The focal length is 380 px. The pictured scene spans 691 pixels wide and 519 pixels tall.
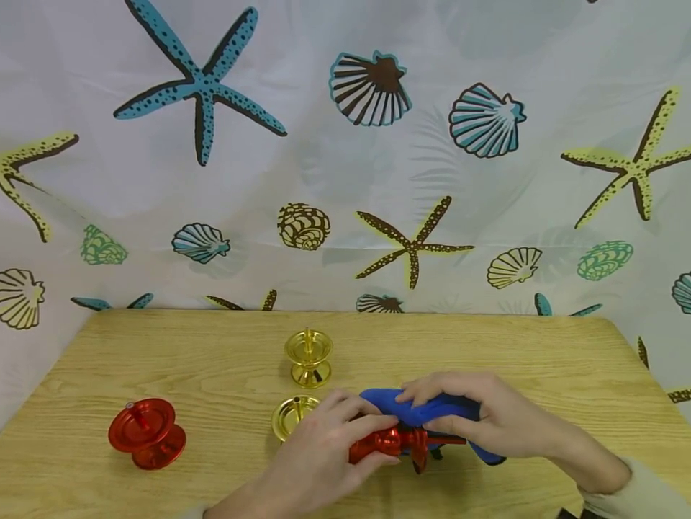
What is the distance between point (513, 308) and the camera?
732mm

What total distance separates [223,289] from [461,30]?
1.891 ft

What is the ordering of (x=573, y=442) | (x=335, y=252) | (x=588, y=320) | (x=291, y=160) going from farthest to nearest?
(x=588, y=320) → (x=335, y=252) → (x=291, y=160) → (x=573, y=442)

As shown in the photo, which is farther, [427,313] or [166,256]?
[427,313]

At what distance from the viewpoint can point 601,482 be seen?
12.85 inches

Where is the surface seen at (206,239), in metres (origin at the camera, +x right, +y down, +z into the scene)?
(-0.221, -0.036, 0.618)

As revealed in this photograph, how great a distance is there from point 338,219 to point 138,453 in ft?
1.446

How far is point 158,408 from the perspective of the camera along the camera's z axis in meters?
0.494

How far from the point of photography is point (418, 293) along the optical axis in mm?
696

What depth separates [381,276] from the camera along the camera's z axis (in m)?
0.668

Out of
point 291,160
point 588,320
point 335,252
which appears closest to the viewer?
point 291,160

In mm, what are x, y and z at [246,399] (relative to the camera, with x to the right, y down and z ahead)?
(-151, 238, 593)

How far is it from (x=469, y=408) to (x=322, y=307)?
16.56 inches

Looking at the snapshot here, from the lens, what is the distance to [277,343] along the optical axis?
0.684 m

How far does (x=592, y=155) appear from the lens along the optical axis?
0.501 meters

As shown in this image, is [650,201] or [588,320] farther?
[588,320]

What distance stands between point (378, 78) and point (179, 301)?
1.893ft

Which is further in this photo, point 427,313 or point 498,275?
point 427,313

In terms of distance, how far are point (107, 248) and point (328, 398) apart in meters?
0.502

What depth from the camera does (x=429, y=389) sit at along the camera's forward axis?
0.373 meters

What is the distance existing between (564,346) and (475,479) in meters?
0.323

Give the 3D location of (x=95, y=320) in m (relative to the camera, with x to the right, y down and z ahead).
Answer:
(-0.470, 0.126, 0.740)

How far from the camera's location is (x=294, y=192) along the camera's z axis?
542 mm
